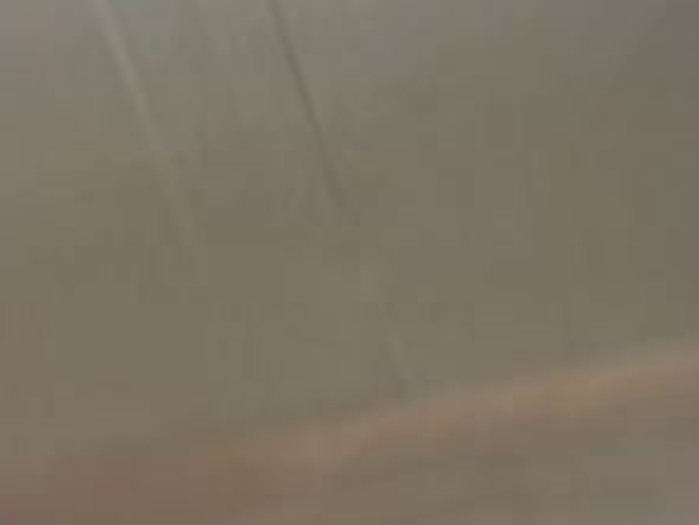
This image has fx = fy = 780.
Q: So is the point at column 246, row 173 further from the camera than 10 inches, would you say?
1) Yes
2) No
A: 1
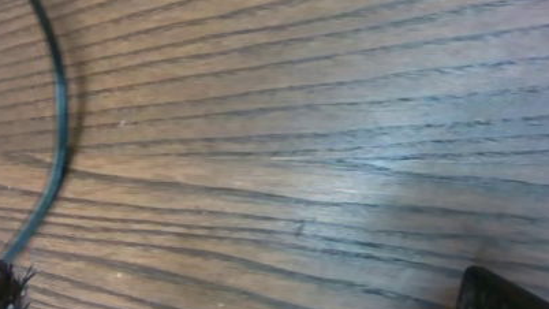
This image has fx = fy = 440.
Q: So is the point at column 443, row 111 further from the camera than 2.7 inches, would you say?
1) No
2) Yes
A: 2
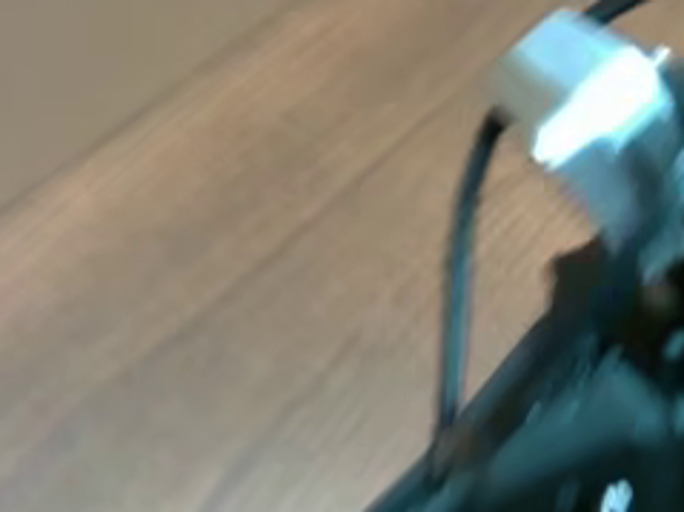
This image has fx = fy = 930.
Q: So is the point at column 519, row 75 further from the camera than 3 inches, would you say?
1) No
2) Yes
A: 2
